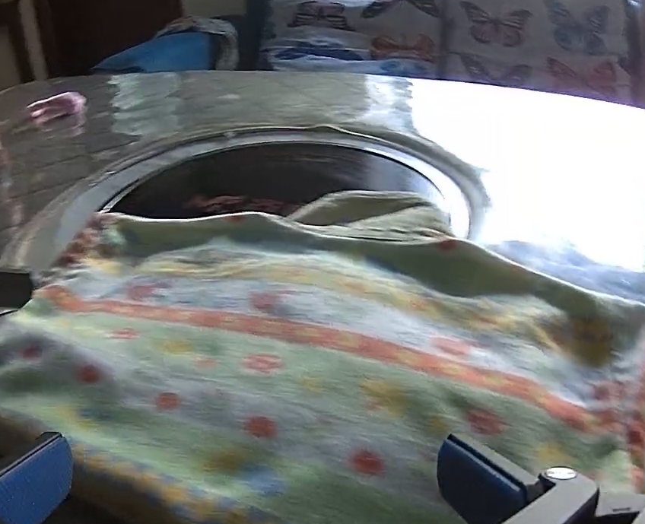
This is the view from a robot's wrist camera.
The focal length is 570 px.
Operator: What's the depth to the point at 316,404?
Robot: About 180mm
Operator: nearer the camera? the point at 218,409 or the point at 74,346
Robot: The point at 218,409
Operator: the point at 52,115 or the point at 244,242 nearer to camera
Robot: The point at 244,242
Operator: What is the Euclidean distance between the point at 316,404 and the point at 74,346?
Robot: About 103mm
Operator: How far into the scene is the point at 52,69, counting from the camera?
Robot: About 2543mm
